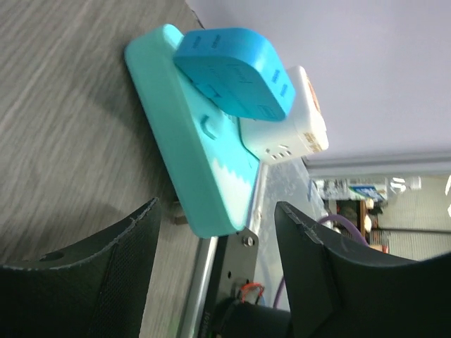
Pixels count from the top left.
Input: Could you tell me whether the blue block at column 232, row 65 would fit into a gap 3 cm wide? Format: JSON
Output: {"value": false}
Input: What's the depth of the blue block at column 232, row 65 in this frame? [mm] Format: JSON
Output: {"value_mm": 131}
